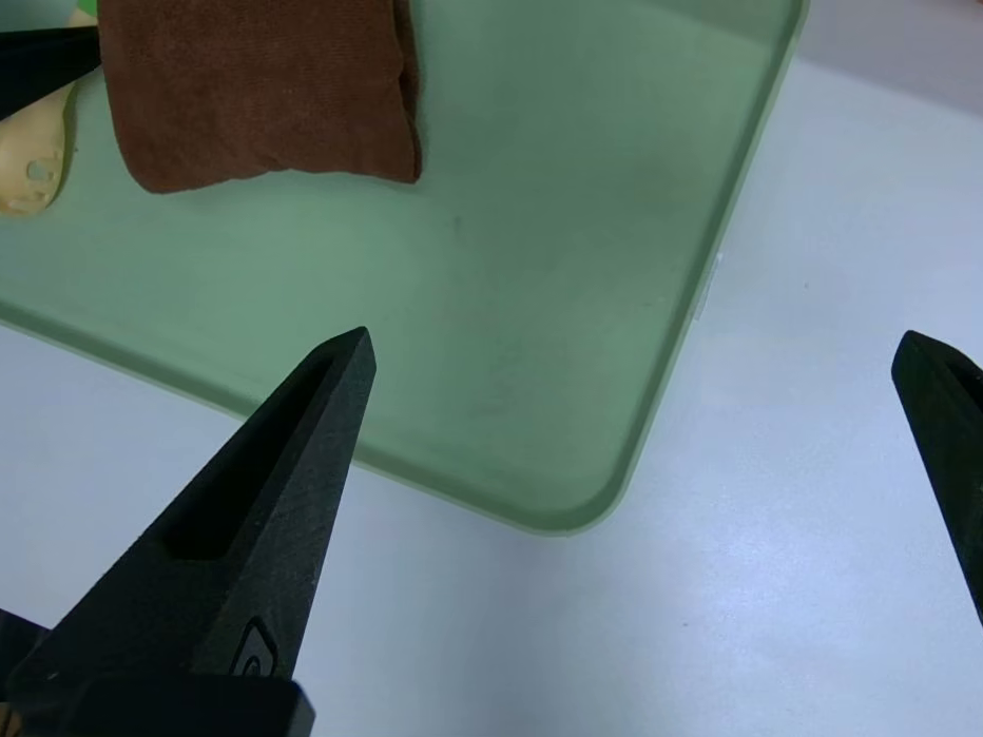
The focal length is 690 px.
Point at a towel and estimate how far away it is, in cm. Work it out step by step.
Pixel: (258, 85)
Edges: (108, 97), (418, 85)
Apparent size = sqrt((418 - 108)^2 + (97 - 85)^2) = 310 px
Actual size: about 11.8 cm
Depth = focal length * actual size / apparent size = 690 * 11.8 / 310 = 26.3 cm
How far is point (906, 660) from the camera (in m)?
0.298
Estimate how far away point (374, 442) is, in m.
0.312
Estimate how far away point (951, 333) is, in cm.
28.8
